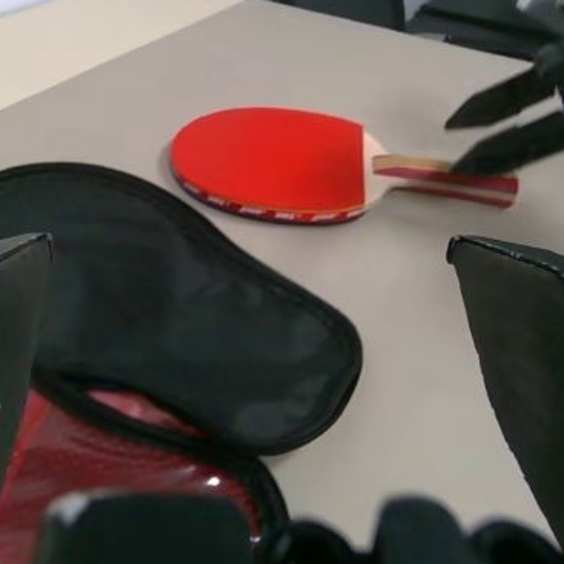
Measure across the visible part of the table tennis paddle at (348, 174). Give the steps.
Real size: about 24.5 cm
Edges: (170, 149), (516, 198)
Size in the image = sqrt((516 - 170)^2 + (198 - 149)^2) = 349 px
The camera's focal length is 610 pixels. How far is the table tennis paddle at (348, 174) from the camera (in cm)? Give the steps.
Distance = focal length * real size / size in the image = 610 * 24.5 / 349 = 42.8 cm
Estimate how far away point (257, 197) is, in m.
0.410
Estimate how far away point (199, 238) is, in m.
0.378
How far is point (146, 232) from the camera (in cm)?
38.1
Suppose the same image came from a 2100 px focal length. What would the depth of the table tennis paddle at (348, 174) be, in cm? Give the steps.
Distance = focal length * real size / size in the image = 2100 * 24.5 / 349 = 147.4 cm
